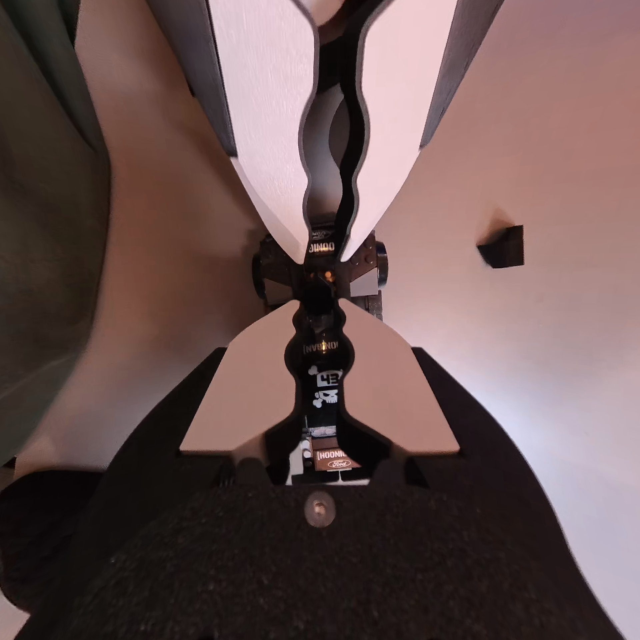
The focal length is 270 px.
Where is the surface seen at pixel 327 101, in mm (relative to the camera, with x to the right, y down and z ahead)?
(5, -130, 160)

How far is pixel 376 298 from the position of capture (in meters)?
0.158

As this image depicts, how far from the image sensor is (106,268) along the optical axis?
18.1 cm

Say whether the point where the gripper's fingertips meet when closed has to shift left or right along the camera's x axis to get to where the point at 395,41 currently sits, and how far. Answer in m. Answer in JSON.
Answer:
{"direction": "right", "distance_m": 0.022}

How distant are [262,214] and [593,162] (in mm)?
207

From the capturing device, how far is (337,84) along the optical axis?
15.8 centimetres

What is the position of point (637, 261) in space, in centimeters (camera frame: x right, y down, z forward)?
(20.9, -3.8, 17.7)

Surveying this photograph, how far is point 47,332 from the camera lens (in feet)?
0.506

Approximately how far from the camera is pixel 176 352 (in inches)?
7.56

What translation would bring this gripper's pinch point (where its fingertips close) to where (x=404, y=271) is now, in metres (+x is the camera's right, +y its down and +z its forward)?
(0.056, -0.024, 0.036)

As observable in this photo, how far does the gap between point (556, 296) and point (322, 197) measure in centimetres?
17.1

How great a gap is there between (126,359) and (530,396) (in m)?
0.294

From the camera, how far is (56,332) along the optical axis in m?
0.159

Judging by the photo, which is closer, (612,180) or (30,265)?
(30,265)

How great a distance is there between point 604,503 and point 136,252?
1.311ft

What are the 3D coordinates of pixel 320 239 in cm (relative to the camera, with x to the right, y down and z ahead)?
(0.0, -4.3, 14.3)

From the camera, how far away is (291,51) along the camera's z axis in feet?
0.243

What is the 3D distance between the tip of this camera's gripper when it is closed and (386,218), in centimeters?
7.7

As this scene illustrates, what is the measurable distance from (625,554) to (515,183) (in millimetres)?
315

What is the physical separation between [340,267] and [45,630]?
0.140 m

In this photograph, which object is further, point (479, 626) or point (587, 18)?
point (587, 18)

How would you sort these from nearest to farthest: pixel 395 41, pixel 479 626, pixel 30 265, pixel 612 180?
pixel 479 626
pixel 395 41
pixel 30 265
pixel 612 180

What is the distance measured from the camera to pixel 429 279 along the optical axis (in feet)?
0.593

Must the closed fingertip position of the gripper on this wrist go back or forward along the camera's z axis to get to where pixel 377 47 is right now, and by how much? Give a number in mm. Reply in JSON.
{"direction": "back", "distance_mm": 68}

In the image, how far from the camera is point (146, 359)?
19.3 centimetres

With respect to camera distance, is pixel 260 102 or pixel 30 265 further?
pixel 30 265

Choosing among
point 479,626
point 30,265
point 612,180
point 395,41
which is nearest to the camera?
point 479,626
